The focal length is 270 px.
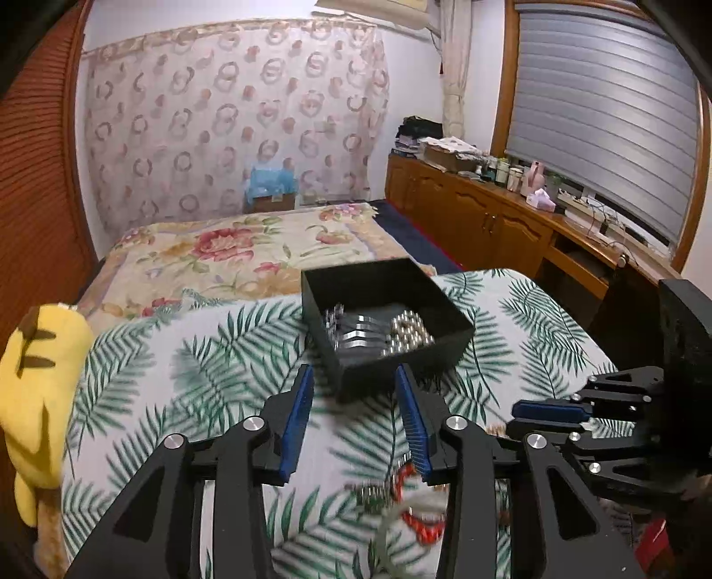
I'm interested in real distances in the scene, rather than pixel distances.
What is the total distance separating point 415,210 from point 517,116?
3.594ft

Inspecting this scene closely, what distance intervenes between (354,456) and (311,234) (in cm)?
104.7

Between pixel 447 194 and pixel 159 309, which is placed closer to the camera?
pixel 159 309

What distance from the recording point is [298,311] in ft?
0.996

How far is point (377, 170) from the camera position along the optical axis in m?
2.090

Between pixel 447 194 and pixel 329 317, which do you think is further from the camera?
pixel 447 194

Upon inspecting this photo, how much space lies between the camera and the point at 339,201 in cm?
208.1

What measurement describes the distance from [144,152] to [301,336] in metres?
1.984

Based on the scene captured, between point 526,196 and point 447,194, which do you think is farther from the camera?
point 447,194

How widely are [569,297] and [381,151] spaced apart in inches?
69.50

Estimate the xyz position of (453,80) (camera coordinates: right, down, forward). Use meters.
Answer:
(0.747, -1.697, 1.475)

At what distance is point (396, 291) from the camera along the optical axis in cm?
32.2

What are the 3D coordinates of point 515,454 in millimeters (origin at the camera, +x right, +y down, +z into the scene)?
(47, 45, 62)

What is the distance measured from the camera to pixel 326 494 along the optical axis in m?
0.158

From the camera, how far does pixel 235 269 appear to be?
2.847ft

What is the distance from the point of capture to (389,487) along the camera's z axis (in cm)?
16.5

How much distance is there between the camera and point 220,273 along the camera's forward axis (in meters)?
0.843
